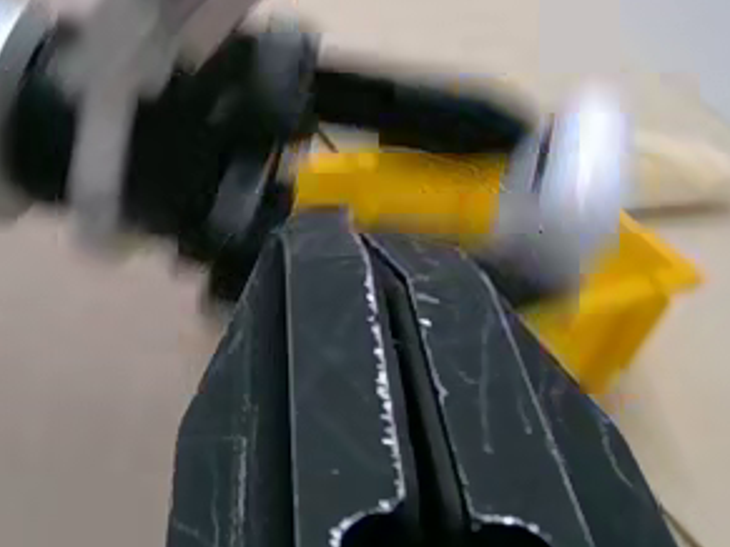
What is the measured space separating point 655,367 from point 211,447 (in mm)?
458

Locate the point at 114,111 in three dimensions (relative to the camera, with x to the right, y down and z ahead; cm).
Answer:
(-6.1, -3.9, 23.6)

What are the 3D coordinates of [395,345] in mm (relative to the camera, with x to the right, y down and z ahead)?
(2, 5, 72)

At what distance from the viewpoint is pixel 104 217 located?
9.90 inches

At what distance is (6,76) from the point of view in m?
0.238

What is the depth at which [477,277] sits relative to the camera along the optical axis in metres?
0.079

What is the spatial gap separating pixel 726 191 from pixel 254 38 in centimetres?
47.7

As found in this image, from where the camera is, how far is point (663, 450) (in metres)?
0.451

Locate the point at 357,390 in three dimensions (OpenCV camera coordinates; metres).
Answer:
(-0.001, 0.008, 0.066)

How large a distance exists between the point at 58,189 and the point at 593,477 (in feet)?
0.701

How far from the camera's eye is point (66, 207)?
0.257 metres

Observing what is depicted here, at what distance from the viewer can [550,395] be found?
0.070 m

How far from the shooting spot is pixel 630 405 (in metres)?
0.468

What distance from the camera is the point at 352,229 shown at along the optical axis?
0.270 feet

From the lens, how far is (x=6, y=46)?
0.237m
